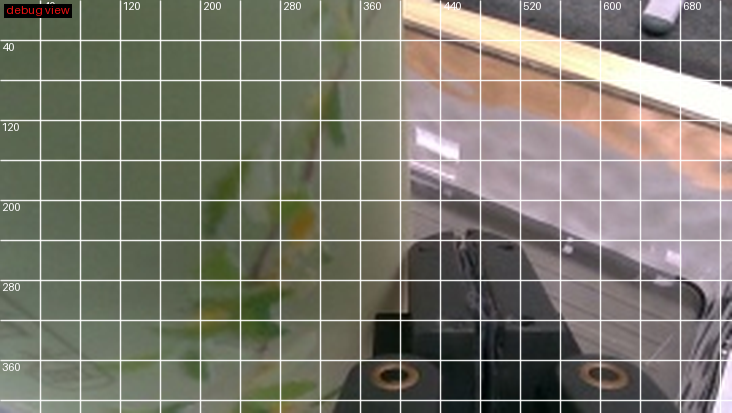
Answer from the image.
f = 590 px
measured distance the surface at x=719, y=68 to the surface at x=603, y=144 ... 1189mm
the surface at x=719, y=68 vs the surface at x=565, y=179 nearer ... the surface at x=565, y=179
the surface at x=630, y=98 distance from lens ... 172mm
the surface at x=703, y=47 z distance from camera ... 1193mm
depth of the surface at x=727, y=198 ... 175mm
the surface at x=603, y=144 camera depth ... 188mm
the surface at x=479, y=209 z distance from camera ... 239mm
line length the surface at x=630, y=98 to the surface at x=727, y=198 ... 45mm
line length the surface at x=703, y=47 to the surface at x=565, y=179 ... 1213mm
